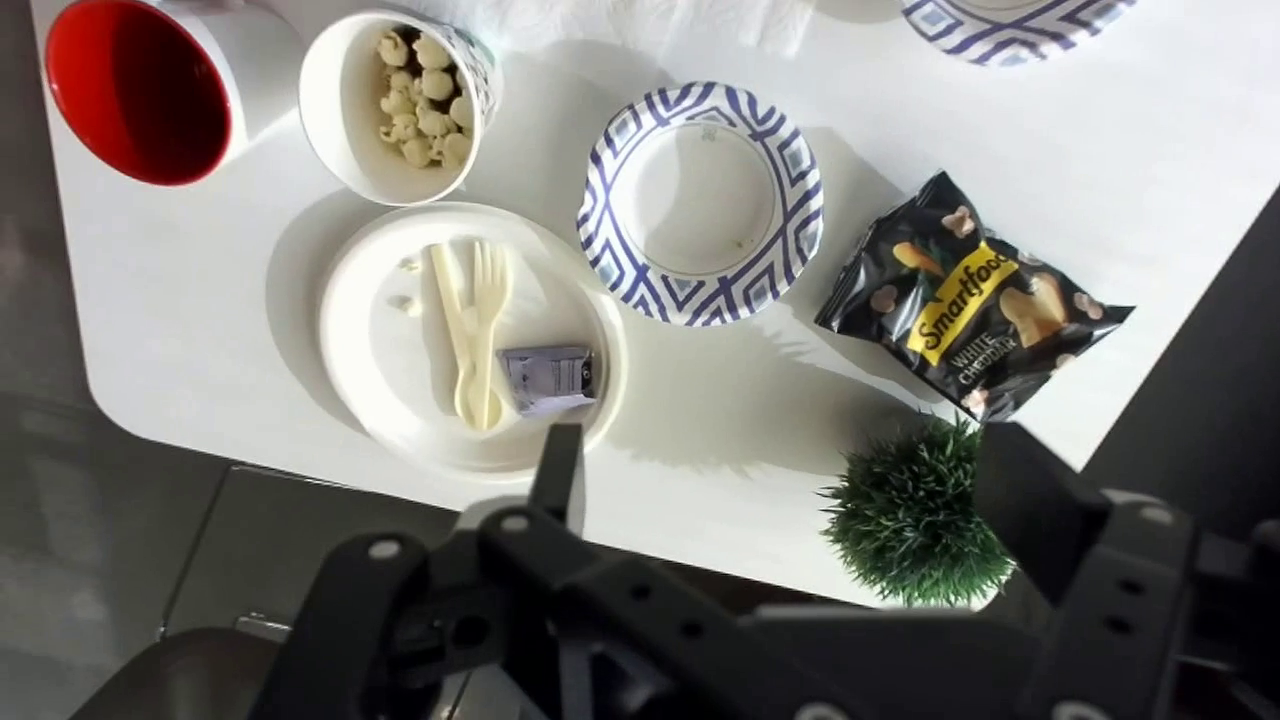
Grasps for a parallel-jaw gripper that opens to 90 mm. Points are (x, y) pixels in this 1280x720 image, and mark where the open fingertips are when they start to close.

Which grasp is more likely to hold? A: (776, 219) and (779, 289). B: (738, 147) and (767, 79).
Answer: B

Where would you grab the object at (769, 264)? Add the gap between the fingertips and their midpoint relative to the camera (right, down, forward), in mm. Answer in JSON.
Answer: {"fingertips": [[762, 202], [834, 201]], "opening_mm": 45, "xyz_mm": [98, -103, 463]}

